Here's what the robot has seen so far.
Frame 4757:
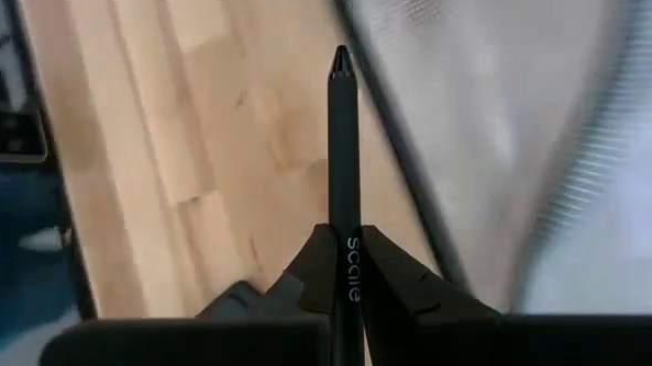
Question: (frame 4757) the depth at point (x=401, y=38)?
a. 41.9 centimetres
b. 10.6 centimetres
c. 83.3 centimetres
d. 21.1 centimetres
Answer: d

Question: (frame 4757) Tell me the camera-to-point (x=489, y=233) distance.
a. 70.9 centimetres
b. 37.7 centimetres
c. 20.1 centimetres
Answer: c

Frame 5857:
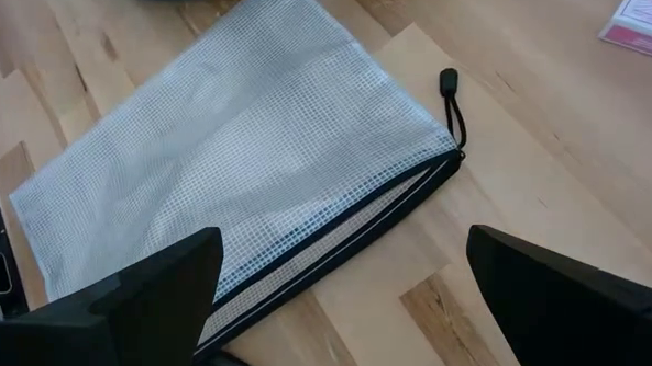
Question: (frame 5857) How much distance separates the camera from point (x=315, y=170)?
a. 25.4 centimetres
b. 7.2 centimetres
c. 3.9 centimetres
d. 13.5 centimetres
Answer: a

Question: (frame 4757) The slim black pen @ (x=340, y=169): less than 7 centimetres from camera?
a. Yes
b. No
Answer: b

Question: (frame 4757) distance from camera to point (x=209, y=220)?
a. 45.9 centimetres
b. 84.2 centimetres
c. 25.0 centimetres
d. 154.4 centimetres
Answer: c

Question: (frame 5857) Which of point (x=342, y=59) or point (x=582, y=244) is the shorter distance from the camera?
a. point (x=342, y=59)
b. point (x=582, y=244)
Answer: b

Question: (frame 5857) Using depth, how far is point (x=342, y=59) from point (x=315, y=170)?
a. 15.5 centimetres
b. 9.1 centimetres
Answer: b

